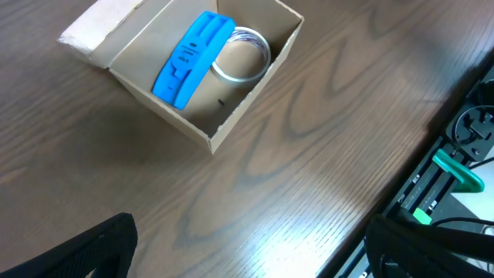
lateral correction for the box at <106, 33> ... left: 21.0 cm
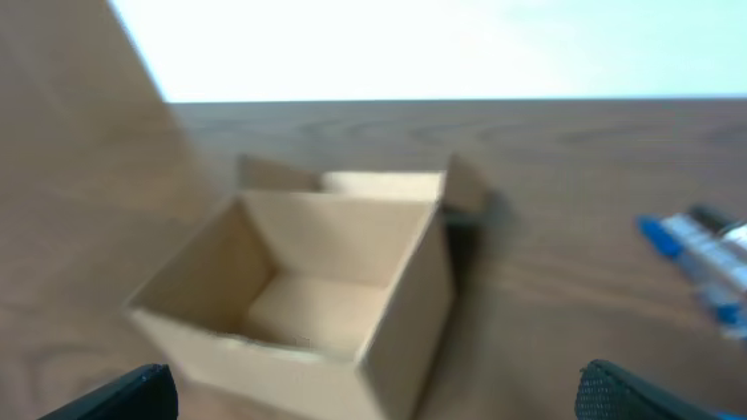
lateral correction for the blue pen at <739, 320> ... right: 24.2 cm
